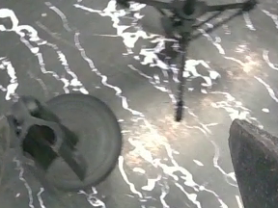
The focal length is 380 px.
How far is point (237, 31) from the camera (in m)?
0.48
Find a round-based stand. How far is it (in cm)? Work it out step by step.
Position in the image: (82, 142)
Edges: (61, 95), (68, 190)
Apparent size = √((68 − 61)² + (190 − 95)²) = 95 px
Actual size ≈ 11.3 cm
Distance = focal length × actual size ÷ apparent size = 380 × 11.3 ÷ 95 = 45.2 cm
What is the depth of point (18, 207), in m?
0.44
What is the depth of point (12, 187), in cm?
44.9
